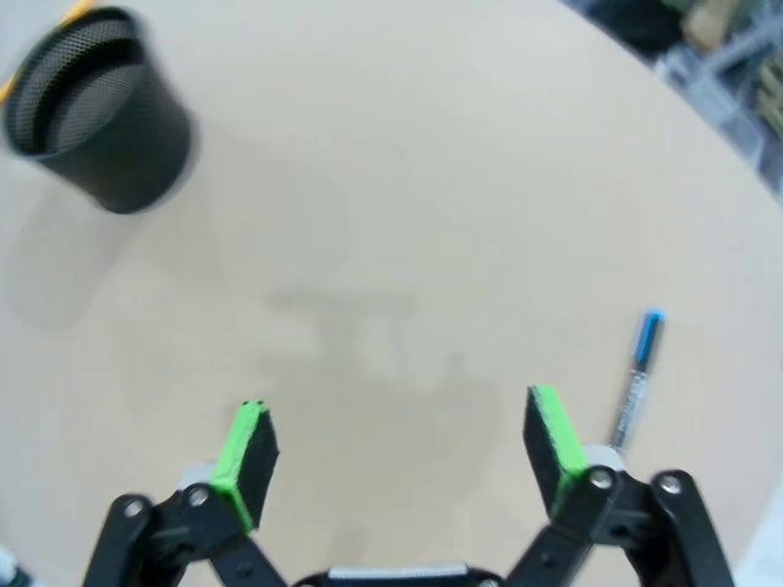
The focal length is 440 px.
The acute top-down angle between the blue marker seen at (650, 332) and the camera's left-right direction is 74 degrees.
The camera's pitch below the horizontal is 80 degrees.
